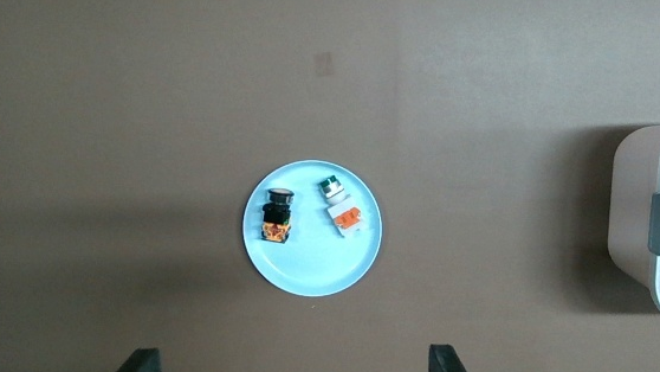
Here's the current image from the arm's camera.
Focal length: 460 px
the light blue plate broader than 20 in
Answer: No
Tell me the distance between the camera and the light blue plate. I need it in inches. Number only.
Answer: 24.7
